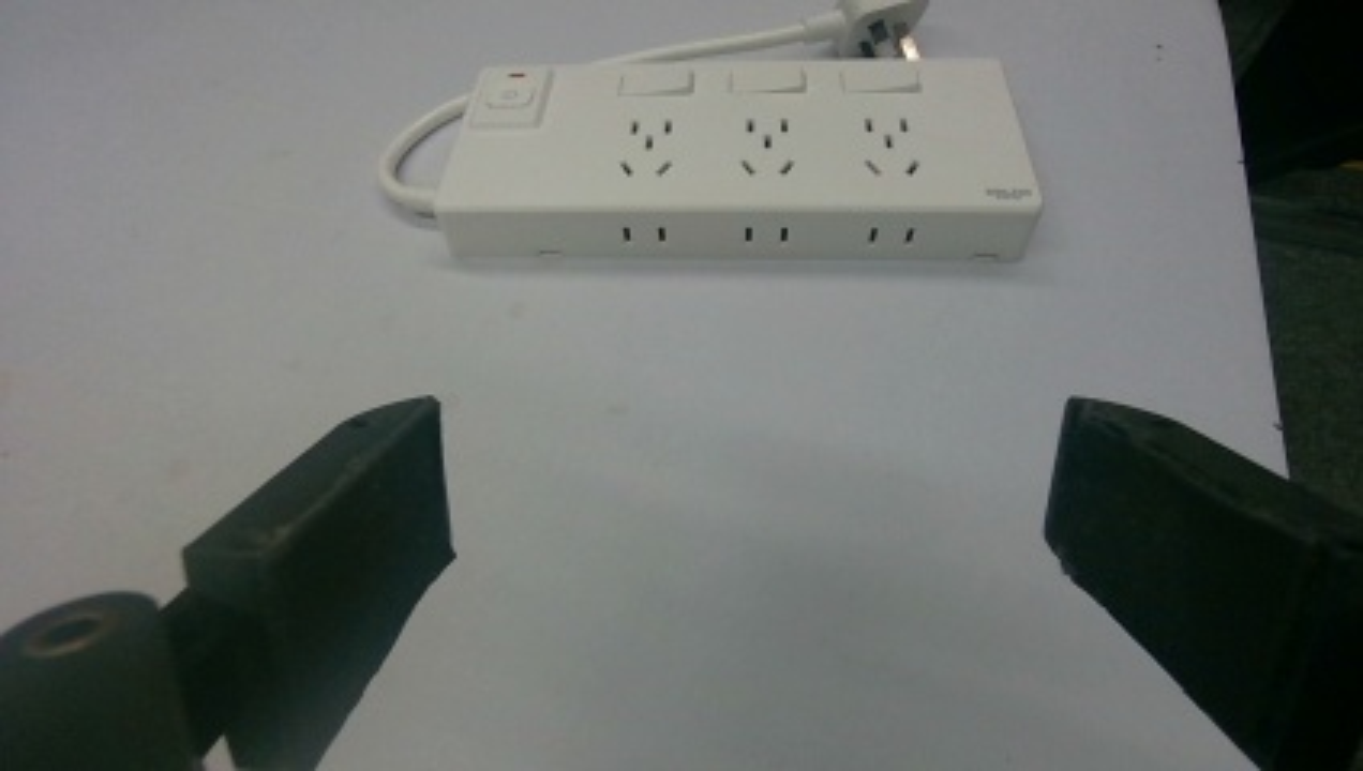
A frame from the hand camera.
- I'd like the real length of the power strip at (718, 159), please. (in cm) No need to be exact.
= 21
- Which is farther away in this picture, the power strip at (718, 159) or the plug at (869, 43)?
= plug
